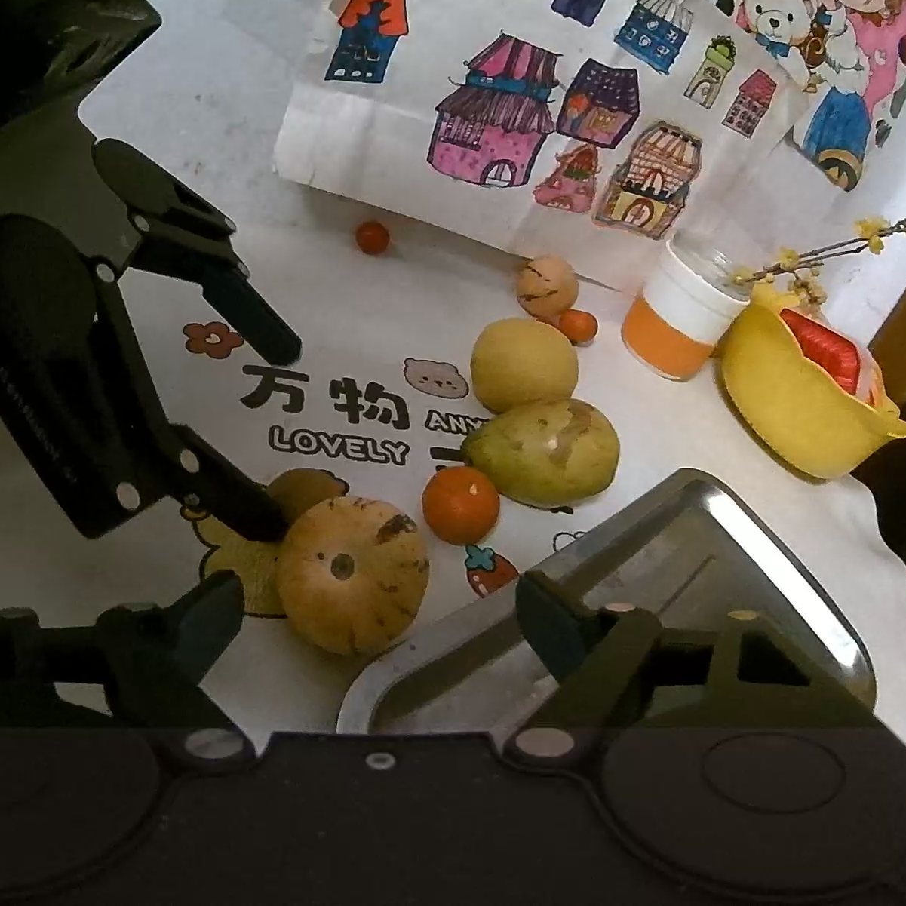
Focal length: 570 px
To crop this photo so the greenish fruit at <548, 454> is cut out but the tan round fruit at <351, 577> stays in, which side should be trimmed: right or left?
Right
Would it be a mistake to describe the tan round fruit at <351, 577> as being to the left of the yellow fruit at <523, 359> in this photo?
No
In standard image coordinates, where y grows downward, which of the tan round fruit at <351, 577> or the yellow fruit at <523, 359> has the larger y value?
The tan round fruit
If someone wrongly assumed the tan round fruit at <351, 577> and the yellow fruit at <523, 359> were equally far from the camera, would they overestimate or underestimate how big the yellow fruit at <523, 359> is compared with the tan round fruit at <351, 577>?
Underestimate
